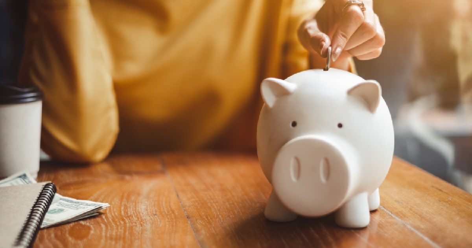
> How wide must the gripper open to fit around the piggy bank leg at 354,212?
3.1 cm
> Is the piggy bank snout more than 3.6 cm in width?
yep
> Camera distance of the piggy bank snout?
63.9 cm
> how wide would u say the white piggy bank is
13.0 cm
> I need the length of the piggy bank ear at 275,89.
3.6 cm
